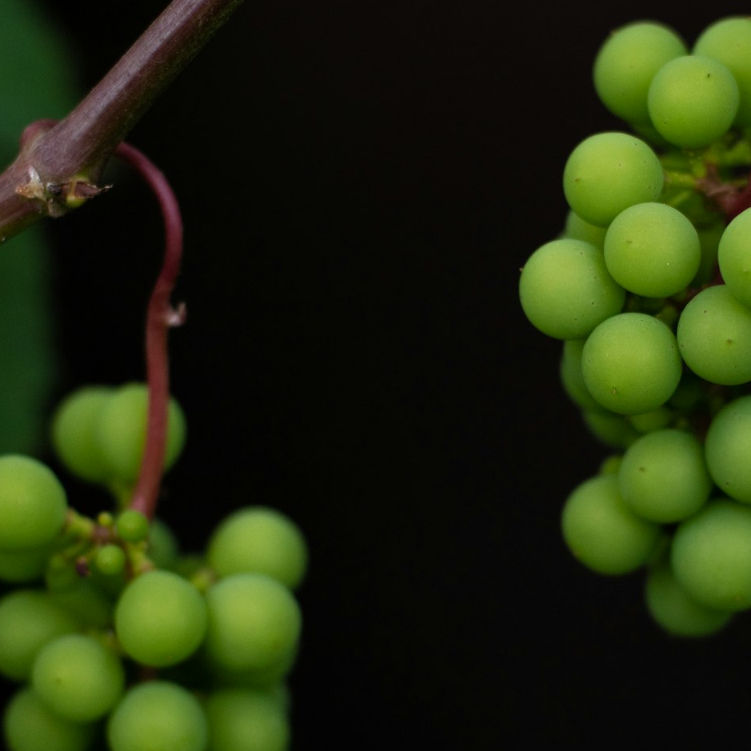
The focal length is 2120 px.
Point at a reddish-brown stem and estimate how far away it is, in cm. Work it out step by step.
Position in the image: (158, 329)
Edge pixels: (155, 513), (158, 169)
Size in the image = sqrt((158 - 155)^2 + (513 - 169)^2) = 344 px
Actual size: about 3.8 cm
Distance from the camera = focal length * actual size / size in the image = 2120 * 3.8 / 344 = 23.4 cm
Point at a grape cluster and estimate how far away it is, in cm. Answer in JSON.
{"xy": [737, 313], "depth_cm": 22.0}
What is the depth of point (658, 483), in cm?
23.3
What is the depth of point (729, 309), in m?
0.221
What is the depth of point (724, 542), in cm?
23.4
